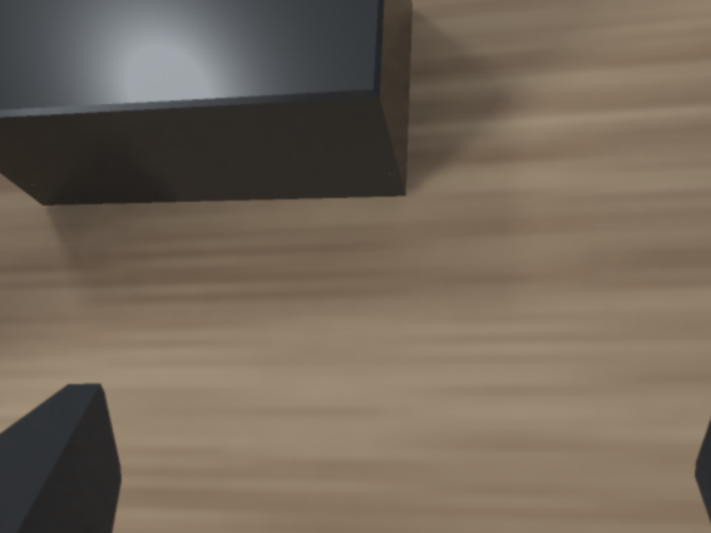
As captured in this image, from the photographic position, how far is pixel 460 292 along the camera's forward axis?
0.498ft

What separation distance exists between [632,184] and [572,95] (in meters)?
0.022

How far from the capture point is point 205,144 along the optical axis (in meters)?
0.142

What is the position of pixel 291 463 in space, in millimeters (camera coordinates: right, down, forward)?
(-12, 36, 146)

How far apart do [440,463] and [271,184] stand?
61mm

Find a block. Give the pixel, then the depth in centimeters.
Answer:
[183,84], 13.0 centimeters

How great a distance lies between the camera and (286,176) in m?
0.153

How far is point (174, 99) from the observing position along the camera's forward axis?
0.130 metres

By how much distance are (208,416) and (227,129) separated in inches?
2.13

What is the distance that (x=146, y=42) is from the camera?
0.441ft

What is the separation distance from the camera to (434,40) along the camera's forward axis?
0.560 feet

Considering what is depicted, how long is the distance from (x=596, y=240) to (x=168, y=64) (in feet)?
0.269

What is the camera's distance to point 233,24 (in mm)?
133

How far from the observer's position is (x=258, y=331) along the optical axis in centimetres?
15.6

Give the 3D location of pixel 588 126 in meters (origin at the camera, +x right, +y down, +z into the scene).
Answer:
(0.045, -0.027, 0.159)
